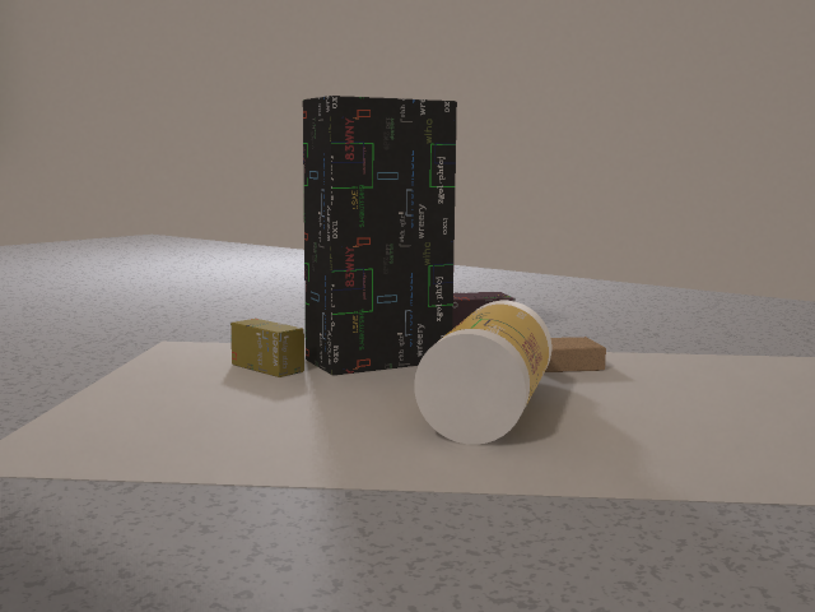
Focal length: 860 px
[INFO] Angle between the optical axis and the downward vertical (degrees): 80
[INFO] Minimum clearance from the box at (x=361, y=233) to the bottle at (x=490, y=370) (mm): 42
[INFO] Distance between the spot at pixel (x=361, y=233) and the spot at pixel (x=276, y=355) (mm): 103
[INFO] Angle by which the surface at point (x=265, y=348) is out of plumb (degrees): 0
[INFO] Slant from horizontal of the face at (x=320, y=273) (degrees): 90
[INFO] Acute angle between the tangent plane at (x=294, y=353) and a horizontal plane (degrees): 90
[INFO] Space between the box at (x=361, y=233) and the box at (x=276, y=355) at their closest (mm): 13
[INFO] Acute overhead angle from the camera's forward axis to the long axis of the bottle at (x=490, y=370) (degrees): 16
